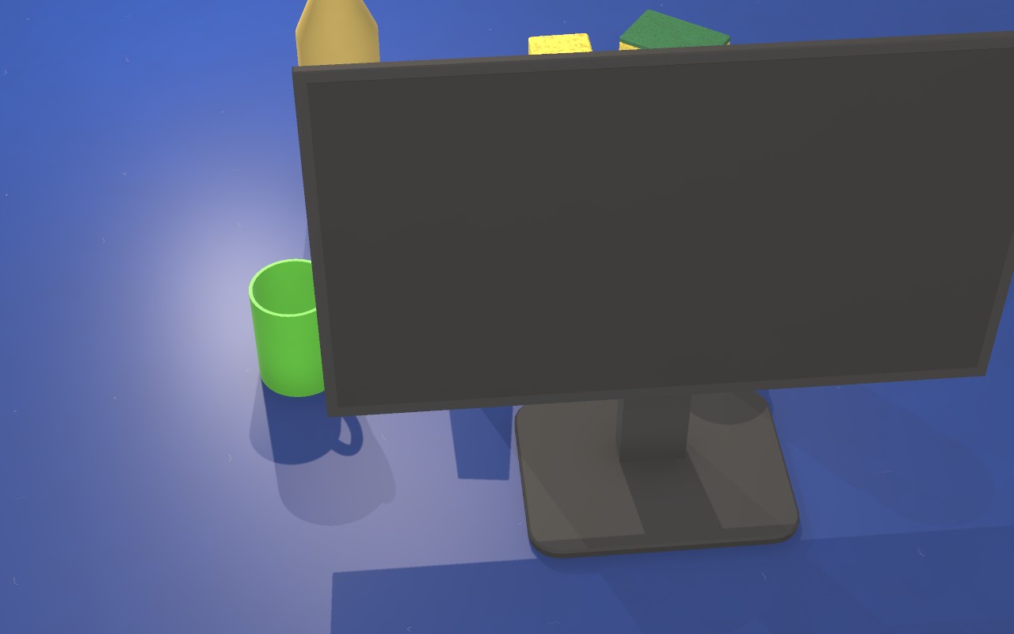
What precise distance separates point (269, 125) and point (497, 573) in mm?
634

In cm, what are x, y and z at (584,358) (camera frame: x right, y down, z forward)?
(6.0, 3.2, 130.9)

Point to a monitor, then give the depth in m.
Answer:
(657, 256), 1.243 m

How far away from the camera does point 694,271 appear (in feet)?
4.124

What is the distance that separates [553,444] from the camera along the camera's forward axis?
1424 millimetres

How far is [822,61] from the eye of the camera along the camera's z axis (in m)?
1.137

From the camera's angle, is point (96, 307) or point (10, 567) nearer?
point (10, 567)

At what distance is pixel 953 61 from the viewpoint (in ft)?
3.763

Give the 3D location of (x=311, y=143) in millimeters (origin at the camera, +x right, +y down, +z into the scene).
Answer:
(-132, -117, 1147)

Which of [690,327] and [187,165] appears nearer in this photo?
[690,327]

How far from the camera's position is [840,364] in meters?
1.338

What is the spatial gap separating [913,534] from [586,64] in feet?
1.644

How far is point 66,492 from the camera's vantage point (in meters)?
1.397

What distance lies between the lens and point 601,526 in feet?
4.457

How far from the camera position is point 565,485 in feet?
4.561

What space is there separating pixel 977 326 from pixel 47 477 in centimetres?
76.3

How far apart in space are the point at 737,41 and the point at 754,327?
2.164ft

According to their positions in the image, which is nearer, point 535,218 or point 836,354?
point 535,218
